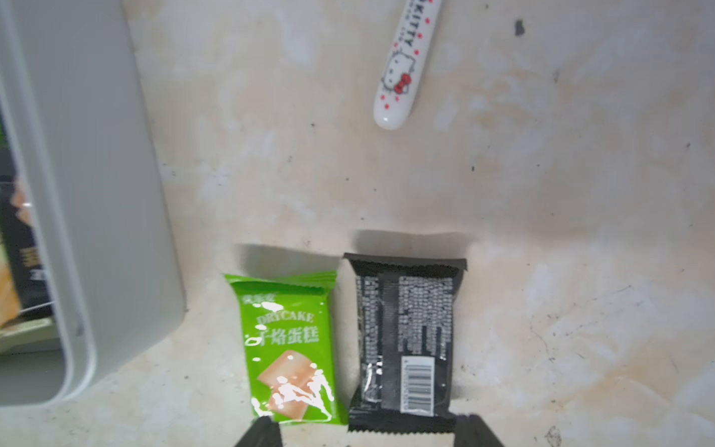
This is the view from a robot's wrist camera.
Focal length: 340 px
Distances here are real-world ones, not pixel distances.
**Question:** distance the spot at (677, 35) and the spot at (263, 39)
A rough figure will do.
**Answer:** It's about 7 inches.

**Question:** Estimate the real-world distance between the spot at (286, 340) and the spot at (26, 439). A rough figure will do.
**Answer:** I'd say 8 inches.

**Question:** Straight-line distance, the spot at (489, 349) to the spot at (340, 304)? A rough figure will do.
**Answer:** Best guess: 3 inches.

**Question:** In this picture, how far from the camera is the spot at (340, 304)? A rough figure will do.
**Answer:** 7 inches from the camera.

